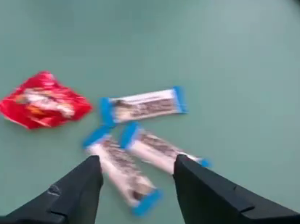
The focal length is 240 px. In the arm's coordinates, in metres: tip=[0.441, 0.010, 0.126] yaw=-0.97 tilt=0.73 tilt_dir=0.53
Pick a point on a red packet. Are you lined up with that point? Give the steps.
Red packet: at (43, 100)
Spot straight below the gripper: (122, 196)
Offset right in the picture ~ -0.084 m
Offset up in the picture ~ 0.094 m
Picture right, in the arm's axes = (cos(yaw), sin(yaw)) = (cos(-0.97), sin(-0.97)) = (0.565, -0.825)
Picture up, in the arm's axes = (-sin(yaw), cos(yaw)) = (0.825, 0.565)
Move = offset right * picture right + offset up * picture up = -0.084 * (0.565, -0.825) + 0.094 * (0.825, 0.565) = (0.030, 0.122) m
Target = tip + move = (0.441, 0.010) + (0.030, 0.122) = (0.471, 0.132) m
Length of the move = sqrt(0.030**2 + 0.122**2) = 0.126 m
Lined up (within 0.02 m)? 0.126 >= 0.02, so no
